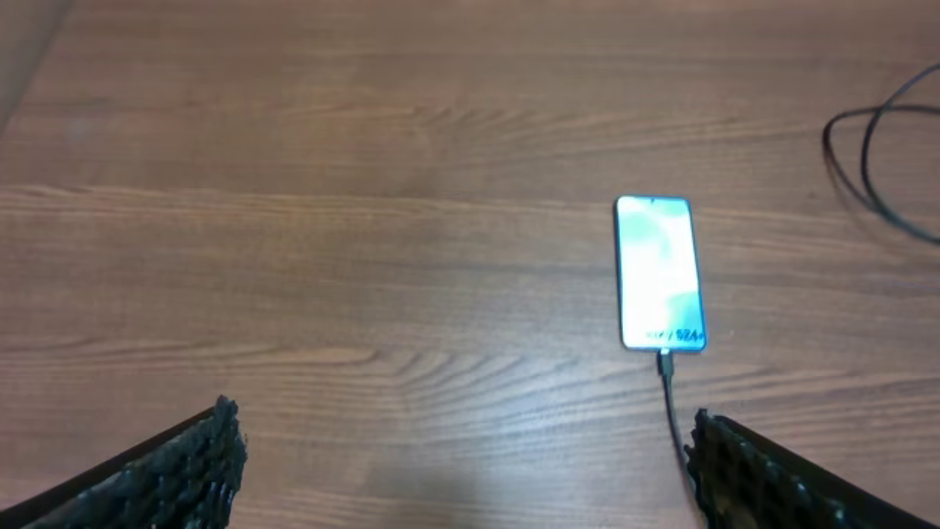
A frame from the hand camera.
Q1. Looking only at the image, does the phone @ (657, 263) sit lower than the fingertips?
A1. no

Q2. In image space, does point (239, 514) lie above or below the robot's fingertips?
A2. below

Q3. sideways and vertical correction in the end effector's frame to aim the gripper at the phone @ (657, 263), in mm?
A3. 181 millimetres to the right, 131 millimetres down

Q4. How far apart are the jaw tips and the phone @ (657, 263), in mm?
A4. 414 millimetres

